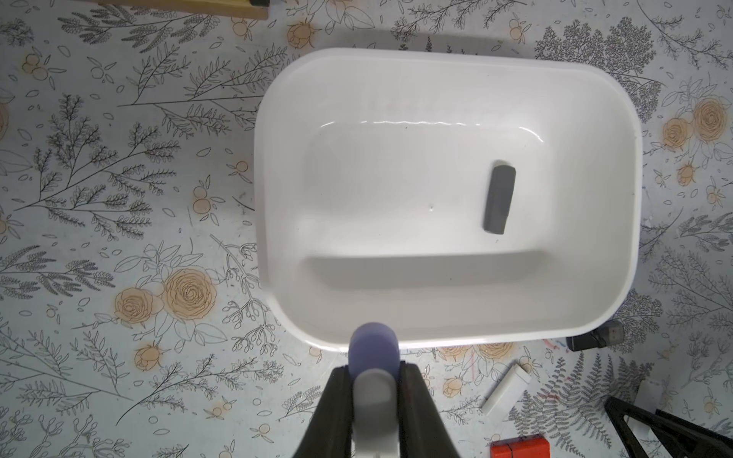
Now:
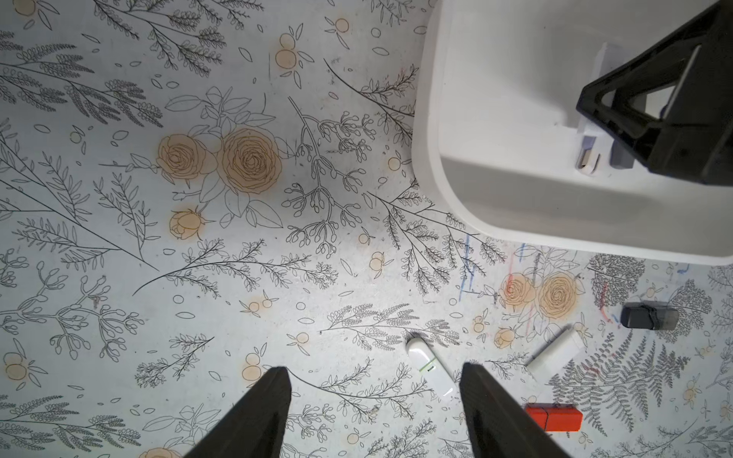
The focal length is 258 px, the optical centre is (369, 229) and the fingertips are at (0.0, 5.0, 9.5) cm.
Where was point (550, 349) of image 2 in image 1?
[499, 388]
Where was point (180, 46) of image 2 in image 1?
[117, 222]
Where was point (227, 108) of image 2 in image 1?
[162, 257]
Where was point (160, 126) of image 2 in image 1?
[113, 287]
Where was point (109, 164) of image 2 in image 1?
[79, 326]
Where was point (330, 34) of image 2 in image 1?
[233, 176]
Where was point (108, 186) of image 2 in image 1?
[82, 343]
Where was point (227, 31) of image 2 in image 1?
[151, 199]
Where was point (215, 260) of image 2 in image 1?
[176, 380]
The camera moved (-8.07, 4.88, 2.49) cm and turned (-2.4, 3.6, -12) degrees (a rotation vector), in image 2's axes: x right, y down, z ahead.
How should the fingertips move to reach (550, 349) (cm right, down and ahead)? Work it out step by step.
Same point in image 1: (499, 388)
Lens distortion: small
With the camera's turn undone = (499, 388) rotated by (2.4, -3.6, 12) degrees = (444, 390)
Disparity in x = 444 - 550 = -106 px
Pixels from centre = 444 - 369 = 75 px
Depth = (focal length * move right - pixels from centre * move ahead) / disparity = (258 * (-8.07) - 75 * 2.49) / (-106) = (-2082.06 - 186.75) / (-106) = -2268.81 / (-106) = 21.4 cm
Right of the camera: about 15.1 cm
Down from the camera: about 9.4 cm
Offset = (right, down, depth) - fingertips = (15.1, 9.4, 21.4) - (0.0, 5.0, 9.5) = (15.1, 4.4, 11.9) cm
Would closing now pinch that exact spot? no
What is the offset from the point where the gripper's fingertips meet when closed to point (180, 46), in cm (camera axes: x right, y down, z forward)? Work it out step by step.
Same point in image 1: (117, 222)
Lens distortion: small, but non-square pixels can throw off triangulation
Depth: about 15.2 cm
Right of the camera: about -11.2 cm
Down from the camera: about -10.1 cm
Offset = (right, down, depth) - fingertips = (-11.2, -10.1, 15.2) - (0.0, 5.0, 9.5) = (-11.2, -15.1, 5.7) cm
Would closing now pinch that exact spot? no
